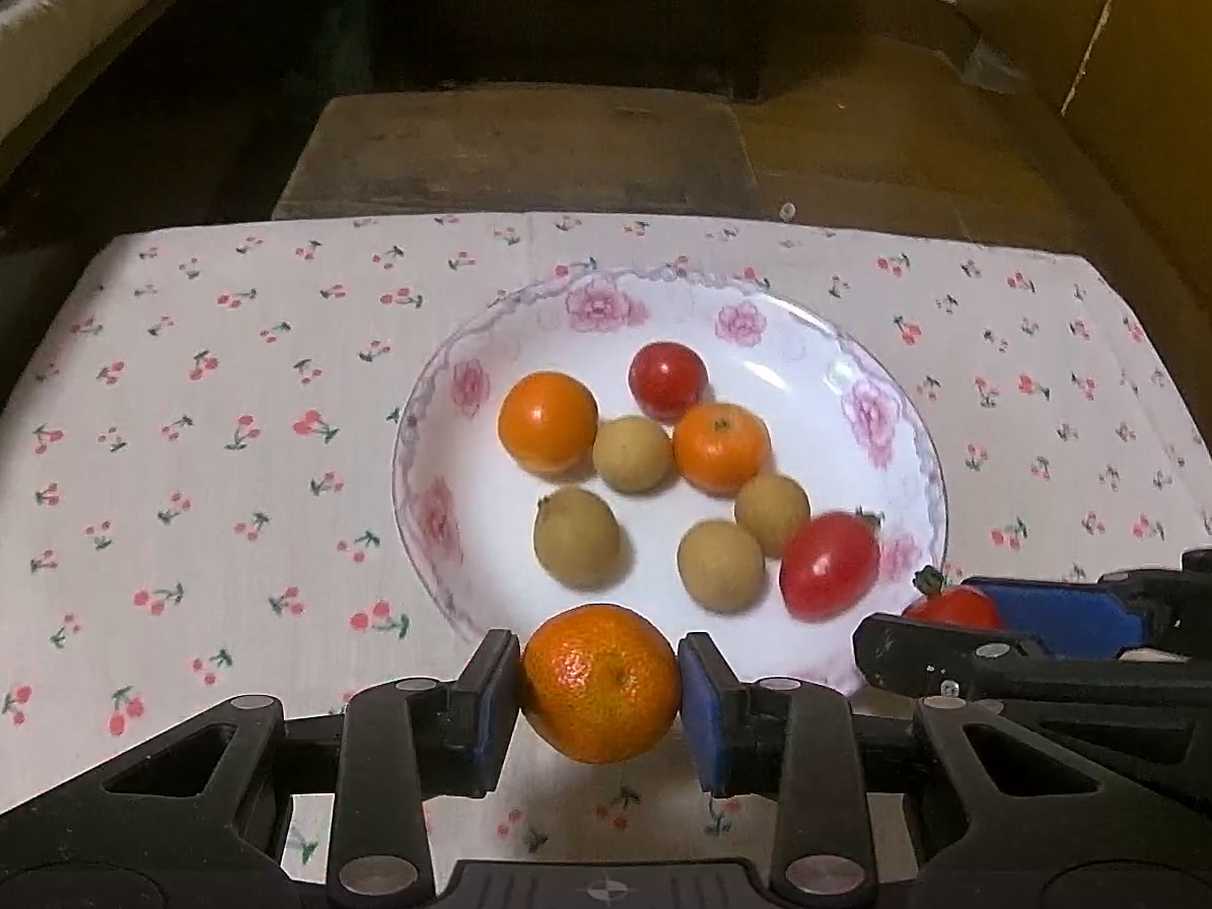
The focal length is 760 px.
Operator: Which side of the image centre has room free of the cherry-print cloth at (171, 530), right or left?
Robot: right
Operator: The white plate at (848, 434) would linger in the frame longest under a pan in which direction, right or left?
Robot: right
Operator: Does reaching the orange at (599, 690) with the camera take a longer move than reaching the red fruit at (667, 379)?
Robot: no
